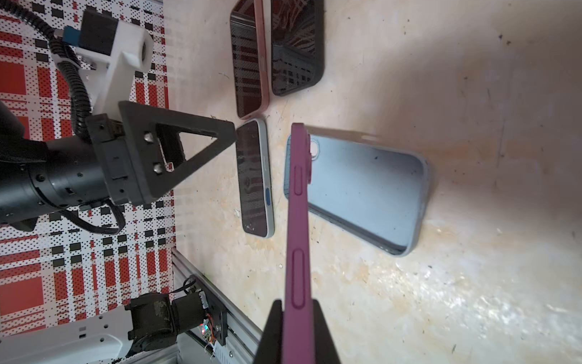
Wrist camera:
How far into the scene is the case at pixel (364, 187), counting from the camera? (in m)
0.207

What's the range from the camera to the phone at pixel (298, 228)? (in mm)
87

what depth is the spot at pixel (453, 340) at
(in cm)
16.2

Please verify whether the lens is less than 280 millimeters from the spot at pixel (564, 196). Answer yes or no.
Yes

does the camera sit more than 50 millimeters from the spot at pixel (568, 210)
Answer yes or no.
Yes

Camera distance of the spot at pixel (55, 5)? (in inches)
23.2

